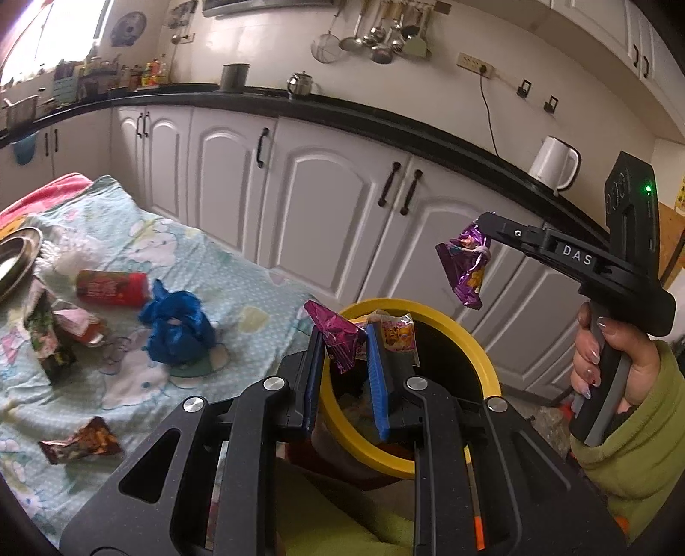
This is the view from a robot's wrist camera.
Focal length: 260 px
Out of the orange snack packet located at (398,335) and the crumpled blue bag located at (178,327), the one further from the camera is the crumpled blue bag.
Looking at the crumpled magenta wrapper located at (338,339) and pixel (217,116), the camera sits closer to the crumpled magenta wrapper located at (338,339).
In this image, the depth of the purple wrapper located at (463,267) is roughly eight inches.
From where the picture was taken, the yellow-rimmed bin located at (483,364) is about fourteen inches away.
